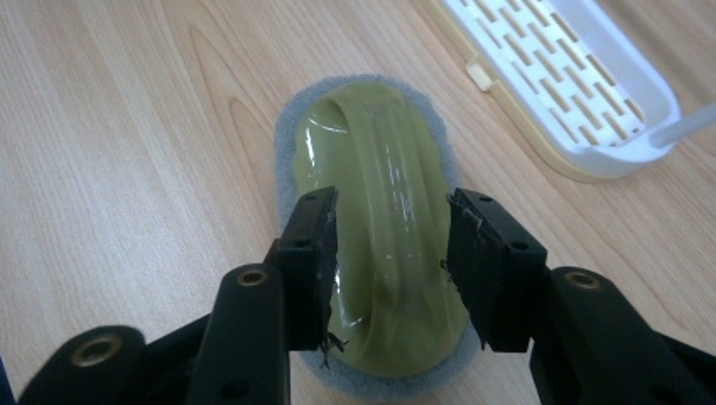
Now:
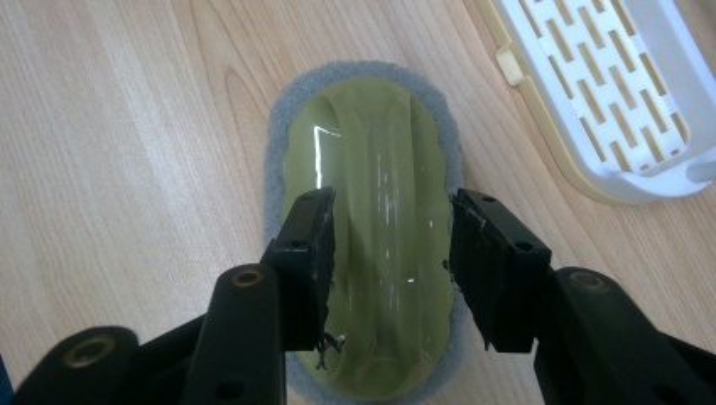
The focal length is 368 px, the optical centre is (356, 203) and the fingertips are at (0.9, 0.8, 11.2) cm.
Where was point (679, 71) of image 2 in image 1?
[621, 64]
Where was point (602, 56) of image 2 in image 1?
[555, 59]
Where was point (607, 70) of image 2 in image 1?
[562, 69]
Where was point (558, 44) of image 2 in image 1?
[516, 53]
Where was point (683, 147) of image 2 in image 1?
[641, 126]
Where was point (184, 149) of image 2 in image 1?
[195, 169]
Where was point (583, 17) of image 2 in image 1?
[533, 31]
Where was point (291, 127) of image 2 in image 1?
[296, 133]
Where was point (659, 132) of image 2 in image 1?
[618, 115]
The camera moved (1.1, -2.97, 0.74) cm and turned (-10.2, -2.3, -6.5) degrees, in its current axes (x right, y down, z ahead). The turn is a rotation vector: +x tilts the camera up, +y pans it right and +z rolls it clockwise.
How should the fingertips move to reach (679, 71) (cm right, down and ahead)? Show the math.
Match in image 1: (621, 64)
Lens distortion: small
With the camera's turn undone = (621, 64) rotated by (10.2, 2.3, 6.5) degrees = (688, 14)
Disparity in y = 14 - 71 = -57 px
Pixels from centre = 14 - 203 = -189 px
Depth = (focal length * move down - pixels from centre * move ahead) / disparity = (368 * (-2.97) - (-189) * 0.74) / (-57) = (-1092.96 - (-139.86)) / (-57) = -953.1 / (-57) = 16.7 cm
Right of the camera: about 14.8 cm
Down from the camera: about -6.1 cm
Offset = (right, down, depth) - fingertips = (14.8, -6.1, 16.7) - (0.9, 0.8, 11.2) = (13.9, -6.9, 5.5) cm
Would closing now pinch that exact spot? no
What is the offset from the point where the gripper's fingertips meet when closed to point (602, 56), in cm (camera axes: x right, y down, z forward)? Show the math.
Match in image 1: (555, 59)
Lens distortion: small
With the camera's turn undone = (555, 59) rotated by (10.2, 2.3, 6.5) degrees = (614, 0)
Disparity in y = 0 - 56 = -56 px
Pixels from centre = 0 - 203 = -203 px
Depth = (focal length * move down - pixels from centre * move ahead) / disparity = (368 * (-2.97) - (-203) * 0.74) / (-56) = (-1092.96 - (-150.22)) / (-56) = -942.74 / (-56) = 16.8 cm
Right of the camera: about 11.4 cm
Down from the camera: about -6.8 cm
Offset = (right, down, depth) - fingertips = (11.4, -6.8, 16.8) - (0.9, 0.8, 11.2) = (10.5, -7.6, 5.6) cm
Would closing now pinch that exact spot? no
